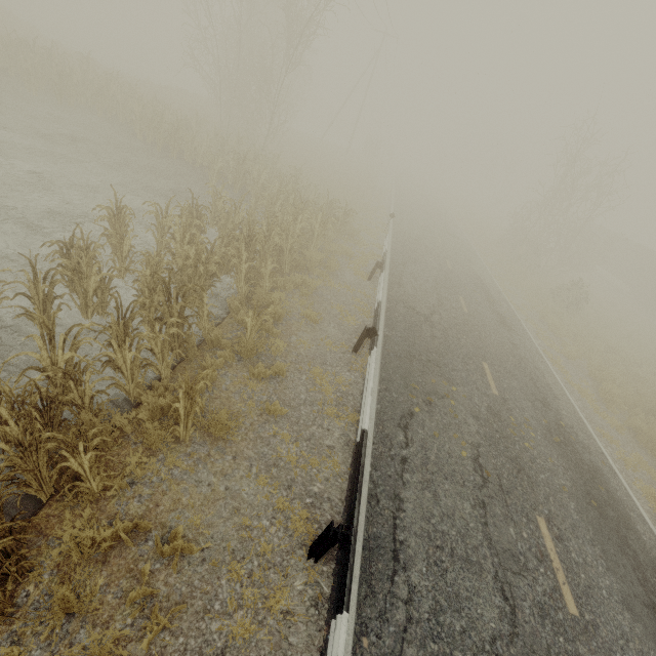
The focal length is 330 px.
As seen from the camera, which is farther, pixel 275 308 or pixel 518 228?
pixel 518 228

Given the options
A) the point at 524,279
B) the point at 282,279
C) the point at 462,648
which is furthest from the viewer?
the point at 524,279

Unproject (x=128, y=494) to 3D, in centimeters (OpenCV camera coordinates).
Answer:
(-263, 219, 432)

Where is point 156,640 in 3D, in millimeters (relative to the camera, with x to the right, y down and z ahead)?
(-1782, 3239, 3404)

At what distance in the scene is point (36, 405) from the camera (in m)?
3.99

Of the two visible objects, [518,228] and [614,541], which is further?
[518,228]

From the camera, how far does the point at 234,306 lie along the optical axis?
8.12m

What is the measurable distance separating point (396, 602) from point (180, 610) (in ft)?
8.79

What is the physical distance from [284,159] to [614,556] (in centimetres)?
2719

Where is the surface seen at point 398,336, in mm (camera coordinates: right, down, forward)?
(2137, 265, 9984)

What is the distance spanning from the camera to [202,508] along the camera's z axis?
14.8ft

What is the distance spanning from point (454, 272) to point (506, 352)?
22.7 ft

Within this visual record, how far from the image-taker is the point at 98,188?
1102 cm

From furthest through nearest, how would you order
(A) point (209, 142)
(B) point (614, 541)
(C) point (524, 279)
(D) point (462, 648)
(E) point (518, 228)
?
(E) point (518, 228)
(C) point (524, 279)
(A) point (209, 142)
(B) point (614, 541)
(D) point (462, 648)

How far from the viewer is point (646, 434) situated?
36.3ft

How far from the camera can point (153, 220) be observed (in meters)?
10.7

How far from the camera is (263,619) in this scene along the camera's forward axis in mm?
3855

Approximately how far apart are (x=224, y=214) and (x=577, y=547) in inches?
453

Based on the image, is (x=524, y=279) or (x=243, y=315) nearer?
(x=243, y=315)

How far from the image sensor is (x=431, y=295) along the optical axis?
13625mm

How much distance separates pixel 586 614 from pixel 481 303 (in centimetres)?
1201

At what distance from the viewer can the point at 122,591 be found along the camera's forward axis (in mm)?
3584

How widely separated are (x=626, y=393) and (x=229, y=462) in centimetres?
1695
